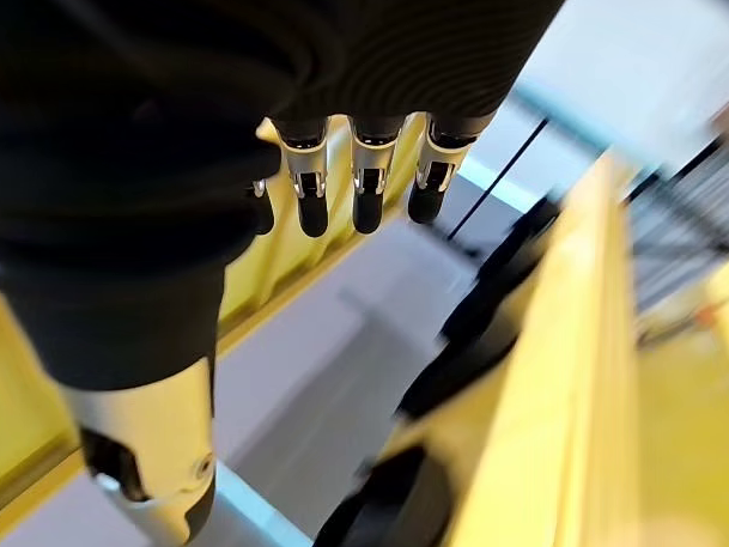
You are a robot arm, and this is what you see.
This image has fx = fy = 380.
[request] Judging from the image, how far is pixel <144, 380> from pixel <445, 140>? [inches] Answer in JSON.
[reply] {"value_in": 5.1}
[request] Compared with pixel <144, 380>, is pixel <445, 140> closer to the camera? Answer in JSON.
[reply] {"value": false}
[request] Distance of pixel <492, 89> from the lens? [inches] Answer in JSON.
[reply] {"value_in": 3.3}
[request] Could you check if pixel <132, 397> is closer to the camera than 6 in? Answer in JSON.
[reply] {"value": true}
[request] What's the range from the camera to pixel <143, 338>? [inches] Answer in JSON.
[reply] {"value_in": 2.3}
